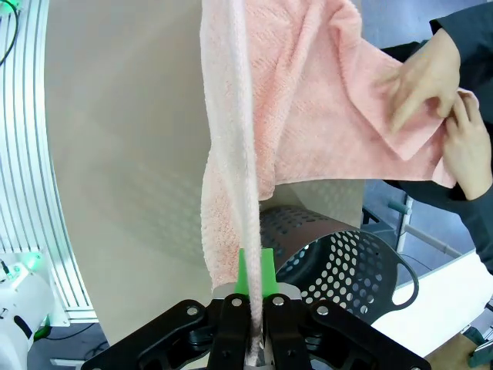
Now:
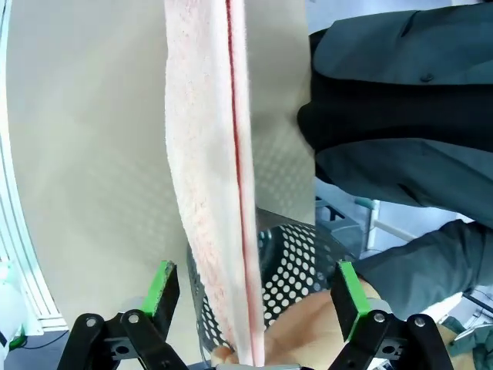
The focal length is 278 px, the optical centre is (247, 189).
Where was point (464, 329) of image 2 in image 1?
[484, 341]
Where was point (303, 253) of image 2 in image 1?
[350, 258]
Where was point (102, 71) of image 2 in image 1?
[152, 59]
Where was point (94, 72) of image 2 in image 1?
[144, 61]
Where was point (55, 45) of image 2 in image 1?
[101, 30]
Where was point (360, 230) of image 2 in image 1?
[393, 234]
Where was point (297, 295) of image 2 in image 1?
[341, 300]
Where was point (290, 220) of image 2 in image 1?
[348, 226]
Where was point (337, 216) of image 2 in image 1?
[370, 220]
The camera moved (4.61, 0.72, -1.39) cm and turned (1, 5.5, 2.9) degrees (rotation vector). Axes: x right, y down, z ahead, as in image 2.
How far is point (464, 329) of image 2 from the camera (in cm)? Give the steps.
Match in image 1: (484, 341)
Lens distortion: too large to triangulate
Estimated depth ≈ 114.6 cm
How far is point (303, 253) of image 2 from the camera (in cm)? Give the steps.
Match in image 1: (350, 258)
Lens distortion: too large to triangulate
Estimated depth ≈ 50.6 cm
